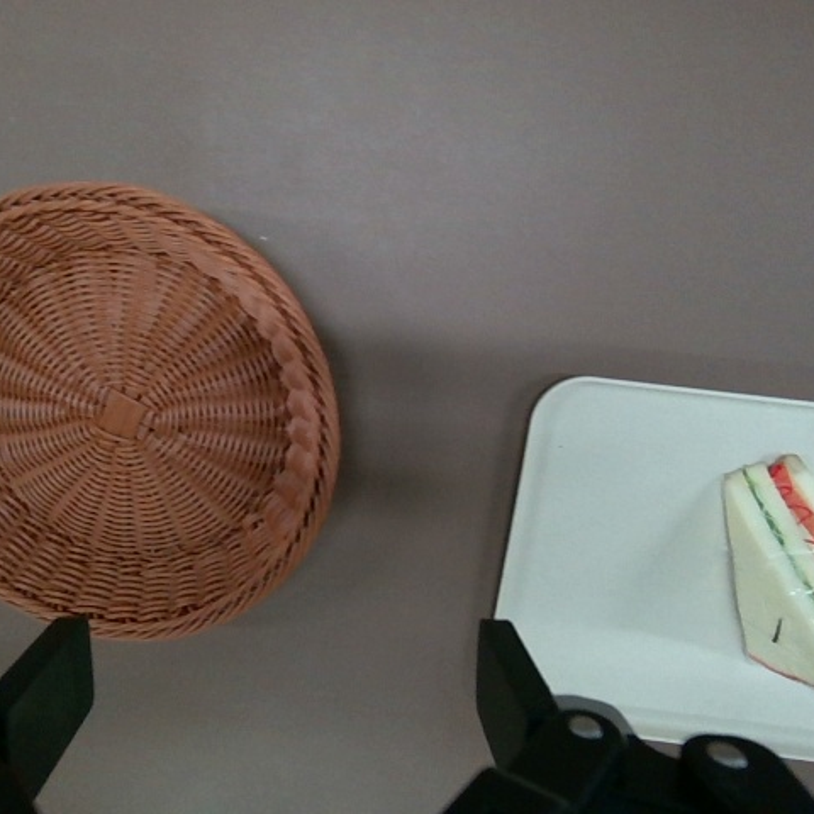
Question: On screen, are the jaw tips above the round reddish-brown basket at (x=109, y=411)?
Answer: No.

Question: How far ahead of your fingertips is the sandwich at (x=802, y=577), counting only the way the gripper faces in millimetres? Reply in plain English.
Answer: It's 218mm.

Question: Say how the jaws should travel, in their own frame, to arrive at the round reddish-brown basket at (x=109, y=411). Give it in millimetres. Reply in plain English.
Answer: Roughly 141mm to the left, 8mm up and 287mm forward.

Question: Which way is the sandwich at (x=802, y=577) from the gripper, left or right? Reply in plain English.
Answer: I'm going with right.

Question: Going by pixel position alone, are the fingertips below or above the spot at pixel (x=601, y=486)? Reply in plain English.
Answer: The fingertips appear below the spot at pixel (x=601, y=486) in the image.

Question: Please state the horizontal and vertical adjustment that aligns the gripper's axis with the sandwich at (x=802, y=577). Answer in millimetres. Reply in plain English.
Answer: The sideways and vertical offset from the gripper's axis to the sandwich at (x=802, y=577) is 293mm to the right and 83mm down.

